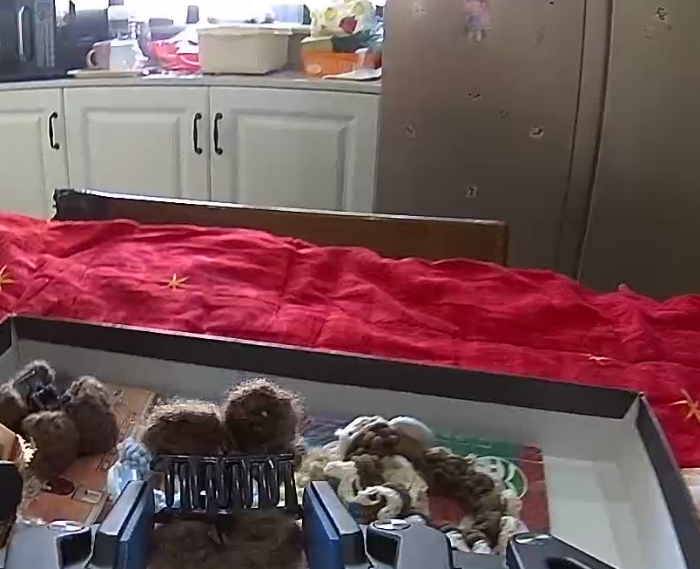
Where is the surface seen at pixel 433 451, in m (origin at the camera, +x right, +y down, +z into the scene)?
(0.035, 0.066, 0.253)

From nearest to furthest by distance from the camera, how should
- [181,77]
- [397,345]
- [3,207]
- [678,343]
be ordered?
[397,345] < [678,343] < [181,77] < [3,207]

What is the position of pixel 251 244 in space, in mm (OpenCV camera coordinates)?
(-74, -31, 488)

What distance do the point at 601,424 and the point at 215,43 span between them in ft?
5.407

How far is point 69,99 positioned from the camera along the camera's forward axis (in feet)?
5.537

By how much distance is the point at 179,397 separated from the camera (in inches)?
11.93

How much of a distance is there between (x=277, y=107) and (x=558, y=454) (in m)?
1.487

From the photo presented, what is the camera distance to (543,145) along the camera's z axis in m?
1.243

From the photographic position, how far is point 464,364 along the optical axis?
37.5cm

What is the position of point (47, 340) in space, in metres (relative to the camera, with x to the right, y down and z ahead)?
(-0.154, 0.027, 0.306)

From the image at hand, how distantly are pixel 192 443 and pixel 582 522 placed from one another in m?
0.182

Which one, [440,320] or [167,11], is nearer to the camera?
[440,320]

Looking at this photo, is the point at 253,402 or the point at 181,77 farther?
the point at 181,77

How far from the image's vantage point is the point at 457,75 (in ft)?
4.001

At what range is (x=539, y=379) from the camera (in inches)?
11.44

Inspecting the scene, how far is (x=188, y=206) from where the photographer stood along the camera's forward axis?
0.653 meters

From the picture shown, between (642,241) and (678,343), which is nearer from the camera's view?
(678,343)

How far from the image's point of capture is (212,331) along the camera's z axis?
0.383m

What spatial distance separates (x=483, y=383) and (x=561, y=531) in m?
0.078

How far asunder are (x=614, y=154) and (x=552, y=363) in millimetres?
989

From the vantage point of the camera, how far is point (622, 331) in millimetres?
425

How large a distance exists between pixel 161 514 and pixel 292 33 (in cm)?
180.9

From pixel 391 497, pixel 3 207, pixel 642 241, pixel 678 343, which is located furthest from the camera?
pixel 3 207
